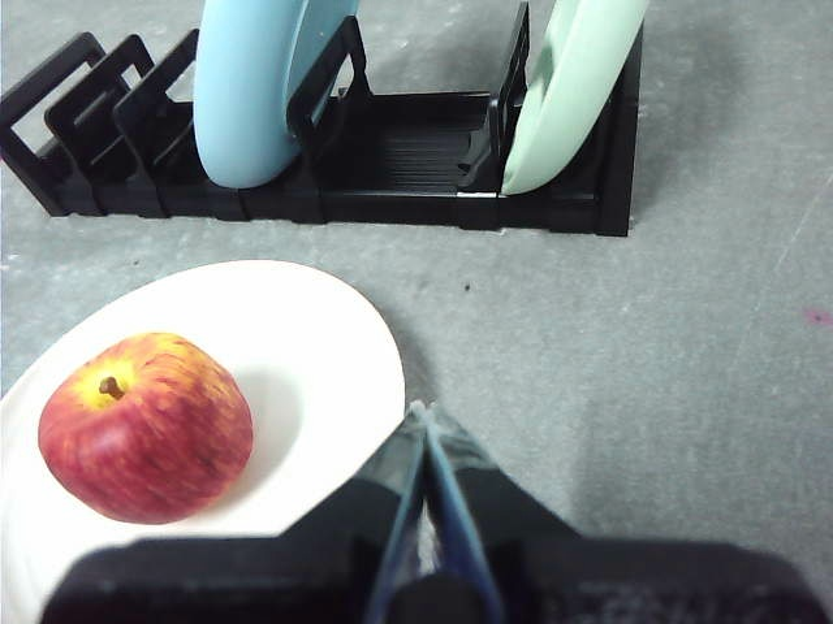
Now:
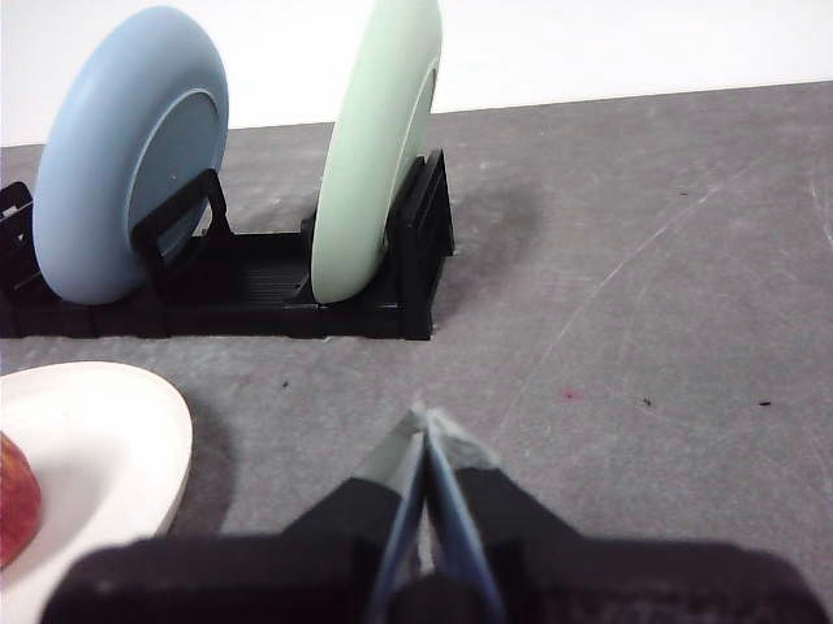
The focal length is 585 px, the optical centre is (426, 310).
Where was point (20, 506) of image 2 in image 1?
[241, 432]
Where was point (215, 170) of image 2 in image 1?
[356, 18]
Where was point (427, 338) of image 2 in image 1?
[624, 234]
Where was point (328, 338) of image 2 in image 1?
[504, 231]
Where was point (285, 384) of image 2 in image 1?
[468, 287]
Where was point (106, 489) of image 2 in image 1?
[306, 400]
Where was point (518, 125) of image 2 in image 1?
out of view
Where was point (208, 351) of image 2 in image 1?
[373, 242]
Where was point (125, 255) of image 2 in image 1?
[281, 136]
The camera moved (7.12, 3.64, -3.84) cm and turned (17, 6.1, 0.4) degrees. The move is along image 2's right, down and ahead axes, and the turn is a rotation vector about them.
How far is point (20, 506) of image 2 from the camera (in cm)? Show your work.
Same point in image 1: (241, 432)
Lens distortion: small
Corrected for the turn = (241, 432) rotated by (-17, -6.1, -0.4) degrees = (144, 644)
Shift in y = 644 - 506 = 138 px
Pixels from centre = 644 - 310 = 334 px
Depth = (focal length × move down - pixels from centre × move ahead) / shift = (585 × 3.64 - 334 × (-3.84)) / 138 = (2129.4 - (-1282.56)) / 138 = 3411.96 / 138 = 24.7 cm
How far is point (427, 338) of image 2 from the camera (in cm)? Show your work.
Same point in image 1: (624, 234)
Lens distortion: small
Corrected for the turn = (624, 234) rotated by (-17, -6.1, -0.4) degrees = (557, 408)
Shift in x = 557 - 427 = 130 px
Pixels from centre = 557 - 426 = 131 px
Depth = (focal length × move right - pixels from centre × move ahead) / shift = (585 × 7.12 - 131 × (-3.84)) / 130 = (4165.2 - (-503.04)) / 130 = 4668.24 / 130 = 35.9 cm
